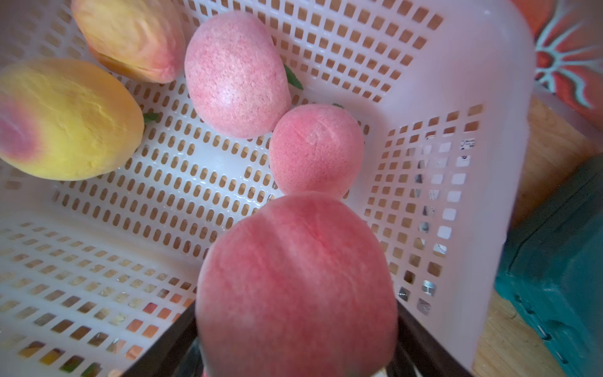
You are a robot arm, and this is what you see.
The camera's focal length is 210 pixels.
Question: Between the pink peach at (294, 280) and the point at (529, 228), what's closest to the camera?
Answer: the pink peach at (294, 280)

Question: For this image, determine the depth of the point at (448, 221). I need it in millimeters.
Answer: approximately 122 mm

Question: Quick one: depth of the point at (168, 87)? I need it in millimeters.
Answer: approximately 203 mm

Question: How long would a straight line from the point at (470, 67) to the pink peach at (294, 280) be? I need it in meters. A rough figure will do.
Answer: approximately 0.16 m

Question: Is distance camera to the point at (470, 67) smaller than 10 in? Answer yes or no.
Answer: yes

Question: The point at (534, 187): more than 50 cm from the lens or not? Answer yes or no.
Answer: no

